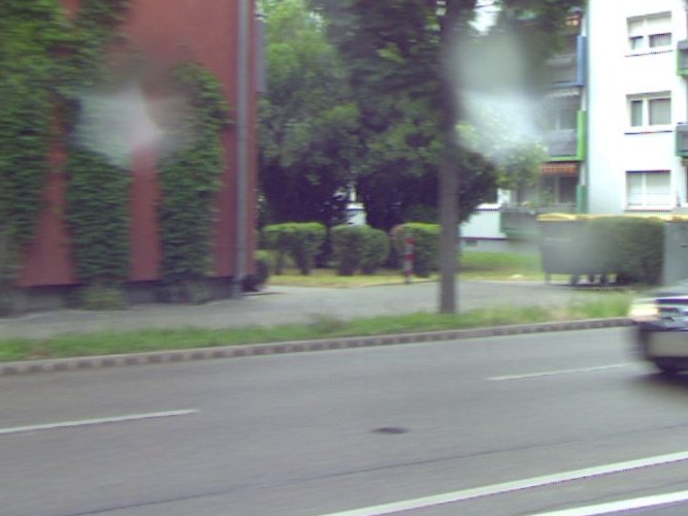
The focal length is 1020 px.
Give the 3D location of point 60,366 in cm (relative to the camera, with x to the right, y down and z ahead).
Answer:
(-282, 103, 1016)

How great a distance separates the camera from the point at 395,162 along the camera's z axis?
26916 mm

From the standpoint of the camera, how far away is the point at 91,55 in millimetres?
14355

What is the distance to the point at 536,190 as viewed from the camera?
39718 millimetres

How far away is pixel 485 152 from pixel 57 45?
15011 millimetres

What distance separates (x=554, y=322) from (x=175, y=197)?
585 cm

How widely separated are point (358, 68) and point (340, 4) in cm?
81

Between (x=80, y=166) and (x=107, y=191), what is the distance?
20.9 inches

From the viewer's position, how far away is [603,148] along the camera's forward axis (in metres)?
38.2

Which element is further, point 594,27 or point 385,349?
point 594,27

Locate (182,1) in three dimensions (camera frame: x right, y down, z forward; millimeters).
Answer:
(-2499, -3790, 15453)

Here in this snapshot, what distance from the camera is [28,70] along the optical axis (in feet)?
44.4

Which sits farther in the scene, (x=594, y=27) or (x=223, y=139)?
(x=594, y=27)

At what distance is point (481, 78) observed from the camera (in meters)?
13.5

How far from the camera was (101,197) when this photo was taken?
565 inches

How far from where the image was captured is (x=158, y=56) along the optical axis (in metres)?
15.2

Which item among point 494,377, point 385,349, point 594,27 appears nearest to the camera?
point 494,377

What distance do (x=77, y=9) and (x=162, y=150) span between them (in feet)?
7.62

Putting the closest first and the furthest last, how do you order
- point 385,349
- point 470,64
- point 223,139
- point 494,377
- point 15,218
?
point 494,377, point 385,349, point 15,218, point 470,64, point 223,139

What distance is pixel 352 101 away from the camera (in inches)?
1020

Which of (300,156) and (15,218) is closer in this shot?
(15,218)

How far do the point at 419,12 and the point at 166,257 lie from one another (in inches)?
203

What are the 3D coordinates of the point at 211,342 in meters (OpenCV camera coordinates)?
(-1.45, 0.88, 11.22)
